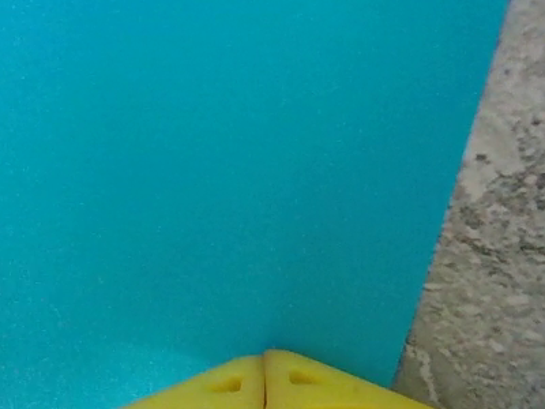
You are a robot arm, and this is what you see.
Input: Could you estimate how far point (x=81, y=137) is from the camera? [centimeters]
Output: The camera is 8.8 cm from point (x=81, y=137).
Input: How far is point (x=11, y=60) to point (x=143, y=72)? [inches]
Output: They're about 1.0 in apart.
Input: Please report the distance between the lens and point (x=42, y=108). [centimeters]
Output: Approximately 8.9 cm.
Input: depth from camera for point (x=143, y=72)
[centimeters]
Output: Depth: 8.2 cm.
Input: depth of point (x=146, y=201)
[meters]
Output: 0.088 m from the camera.
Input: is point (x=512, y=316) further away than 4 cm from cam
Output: yes
